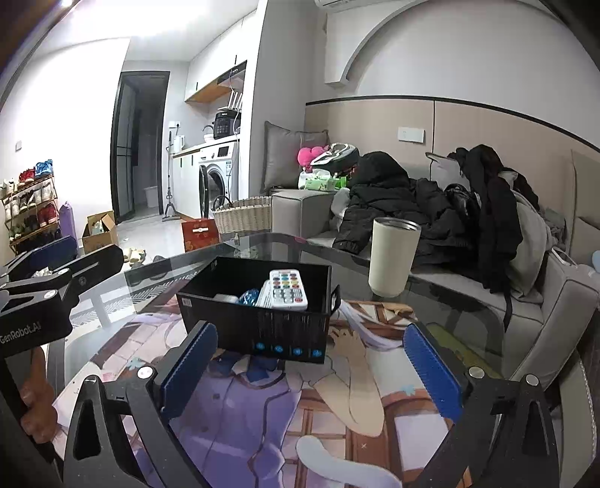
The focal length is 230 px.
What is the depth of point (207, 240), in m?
1.499
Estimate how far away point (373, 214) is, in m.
0.909
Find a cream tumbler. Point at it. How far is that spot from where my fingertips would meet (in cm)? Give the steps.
Where the fingertips would meet: pixel (312, 323), depth ≈ 12.9 cm
Cream tumbler: pixel (394, 236), depth ≈ 34.4 cm
Forward = object depth - fingertip depth = 34.4 - 12.9 = 21.5 cm
Right of the fingertips ≈ 13.1 cm
Down from the fingertips ≈ -7.4 cm
Distance = √(forward² + right² + down²) = √(21.5² + 13.1² + (-7.4)²) = 26.2 cm
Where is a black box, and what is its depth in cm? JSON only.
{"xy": [296, 336], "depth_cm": 23.2}
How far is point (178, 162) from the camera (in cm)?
238.7
